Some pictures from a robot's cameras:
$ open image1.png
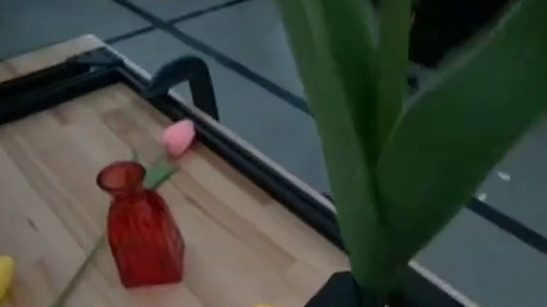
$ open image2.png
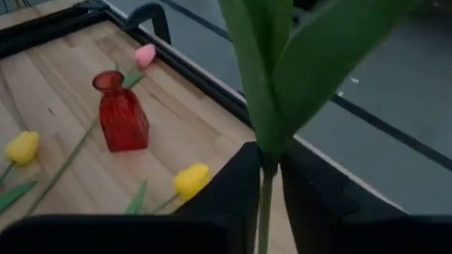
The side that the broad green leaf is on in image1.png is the right.
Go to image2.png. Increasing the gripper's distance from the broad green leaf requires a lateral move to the left.
